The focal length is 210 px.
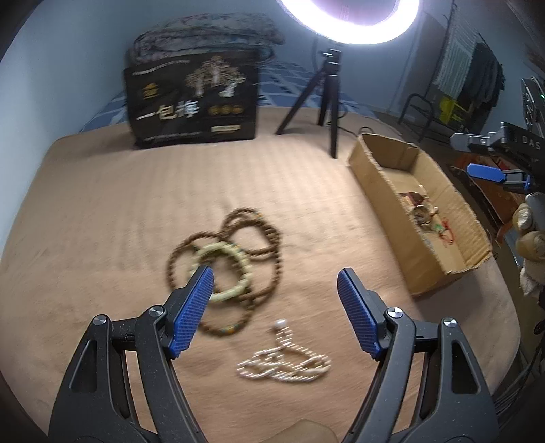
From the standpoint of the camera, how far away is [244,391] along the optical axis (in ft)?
0.42

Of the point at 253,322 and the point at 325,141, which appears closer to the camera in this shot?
the point at 253,322

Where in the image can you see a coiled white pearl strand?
(286, 366)

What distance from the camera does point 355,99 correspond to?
1.65 m

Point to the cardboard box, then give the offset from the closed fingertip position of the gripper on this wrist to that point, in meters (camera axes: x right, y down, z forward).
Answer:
(381, 190), offset (0.144, -0.067, 0.121)

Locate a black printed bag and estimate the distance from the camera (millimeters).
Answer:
[191, 99], 298 millimeters

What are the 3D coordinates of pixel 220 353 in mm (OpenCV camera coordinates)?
(-45, 118, 147)

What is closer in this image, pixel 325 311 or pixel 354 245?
pixel 325 311

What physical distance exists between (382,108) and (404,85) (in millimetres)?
404

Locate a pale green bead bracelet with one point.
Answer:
(238, 266)

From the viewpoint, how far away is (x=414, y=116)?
1817 mm

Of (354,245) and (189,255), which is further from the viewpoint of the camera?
(354,245)

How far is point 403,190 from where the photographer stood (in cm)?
32.0

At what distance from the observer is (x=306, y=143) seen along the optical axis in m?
0.39

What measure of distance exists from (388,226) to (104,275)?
34.7cm

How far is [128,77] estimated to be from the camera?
0.23 metres

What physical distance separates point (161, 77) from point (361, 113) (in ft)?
2.04

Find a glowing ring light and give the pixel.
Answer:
(351,30)

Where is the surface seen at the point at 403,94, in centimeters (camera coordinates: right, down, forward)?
(136.8, -126.4, 163.4)

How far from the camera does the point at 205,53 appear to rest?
24.7cm

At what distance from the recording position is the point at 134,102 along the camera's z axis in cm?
26.1

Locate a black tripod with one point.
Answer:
(326, 99)
